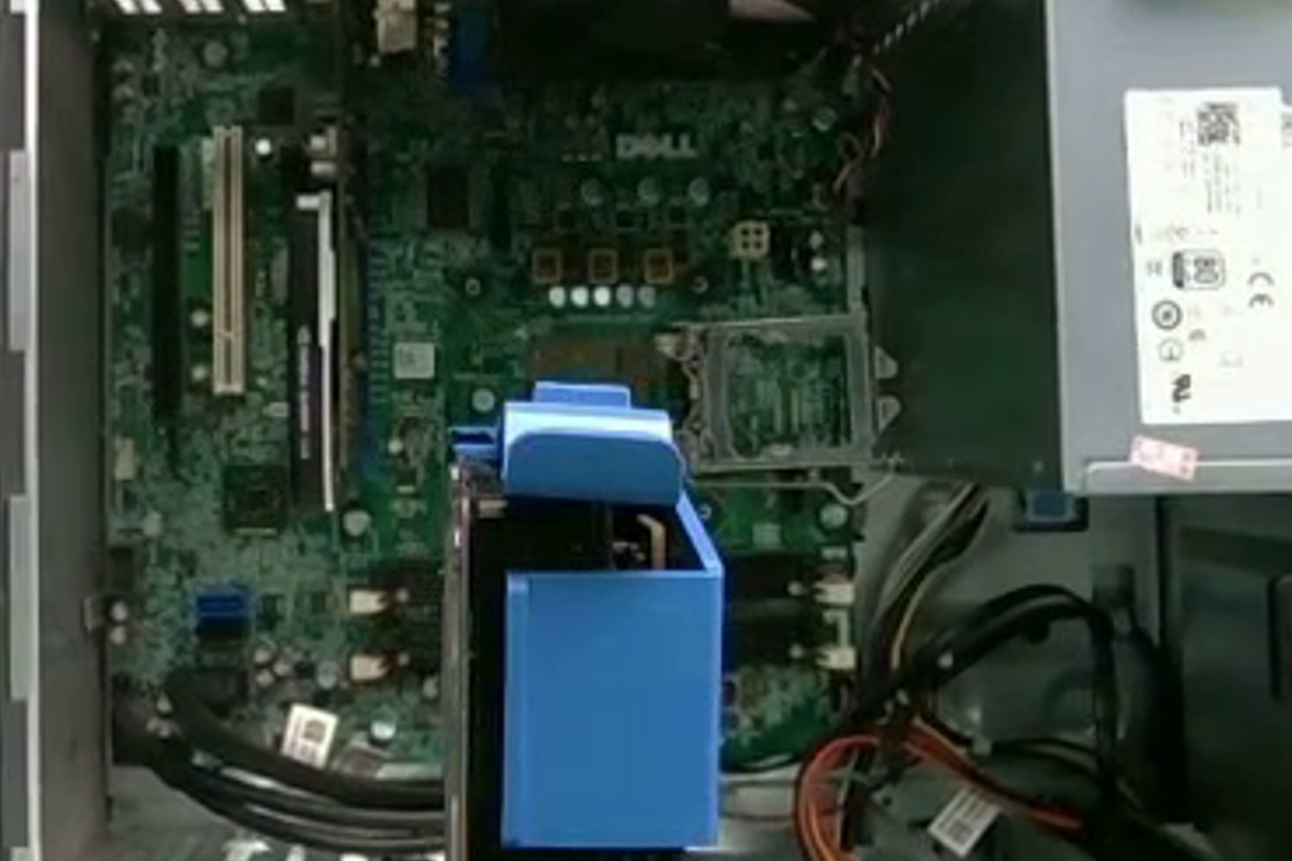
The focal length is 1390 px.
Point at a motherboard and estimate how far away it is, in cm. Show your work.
Pixel: (600, 222)
Edges: (110, 386), (863, 386)
Size in pixels = 863 - 110 = 753 px
Real size ≈ 24.4 cm
Distance = focal length * real size / size in pixels = 1390 * 24.4 / 753 = 45.0 cm
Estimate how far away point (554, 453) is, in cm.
12.4
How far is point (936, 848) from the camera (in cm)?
42.0
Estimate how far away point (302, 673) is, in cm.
44.7
